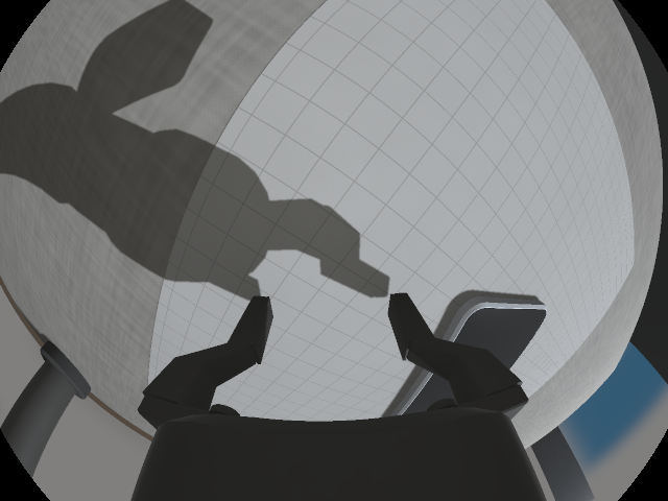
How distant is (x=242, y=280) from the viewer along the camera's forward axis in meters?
0.087

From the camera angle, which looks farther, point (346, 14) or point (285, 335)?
point (285, 335)

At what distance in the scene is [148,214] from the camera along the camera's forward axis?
0.243ft

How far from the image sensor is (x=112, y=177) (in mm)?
66

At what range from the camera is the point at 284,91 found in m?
0.061

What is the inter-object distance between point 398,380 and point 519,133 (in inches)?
5.39

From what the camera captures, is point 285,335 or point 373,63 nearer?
point 373,63

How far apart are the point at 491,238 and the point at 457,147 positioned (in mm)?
41

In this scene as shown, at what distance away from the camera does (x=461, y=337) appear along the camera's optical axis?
9.4 cm

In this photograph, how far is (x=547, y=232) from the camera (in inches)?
3.29

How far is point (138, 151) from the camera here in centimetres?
6.4

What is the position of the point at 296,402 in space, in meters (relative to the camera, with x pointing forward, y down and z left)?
(0.122, 0.093, 0.023)

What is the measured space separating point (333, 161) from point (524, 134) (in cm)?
8.1

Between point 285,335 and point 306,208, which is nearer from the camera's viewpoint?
point 306,208

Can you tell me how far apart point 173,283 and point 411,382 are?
0.447 ft

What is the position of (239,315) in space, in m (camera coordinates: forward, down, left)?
(0.094, 0.028, 0.041)

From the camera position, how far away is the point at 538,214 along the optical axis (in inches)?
3.14
